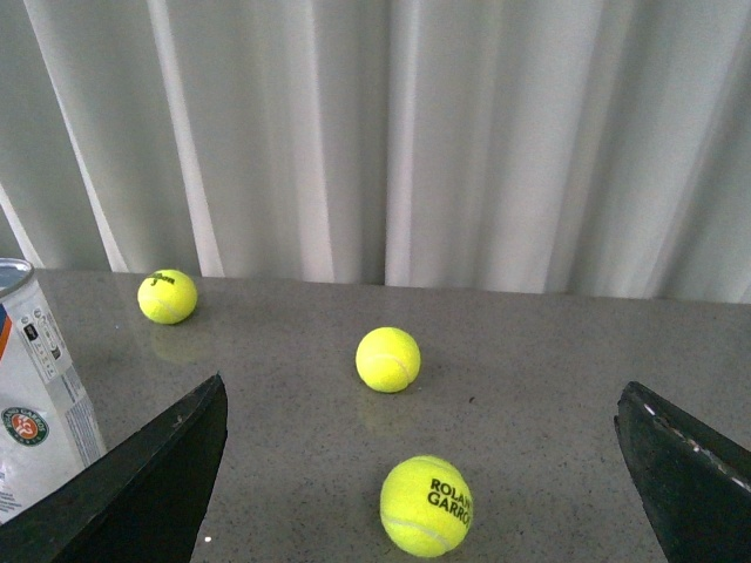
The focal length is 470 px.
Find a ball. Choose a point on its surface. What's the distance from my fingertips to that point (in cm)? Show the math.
Where the fingertips would meet: pixel (412, 392), depth ~ 10.0 cm
Ball: pixel (426, 507), depth ~ 31.9 cm
Forward = object depth - fingertip depth = 31.9 - 10.0 = 21.9 cm
Right of the fingertips ~ 2.7 cm
Down from the fingertips ~ 12.9 cm
Total distance = sqrt(forward**2 + right**2 + down**2) = sqrt(21.9**2 + 2.7**2 + 12.9**2) = 25.6 cm
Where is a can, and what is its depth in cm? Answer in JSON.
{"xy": [36, 388], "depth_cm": 27.0}
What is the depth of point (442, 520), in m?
0.32
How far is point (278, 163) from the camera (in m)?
0.64
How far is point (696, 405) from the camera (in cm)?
48.2
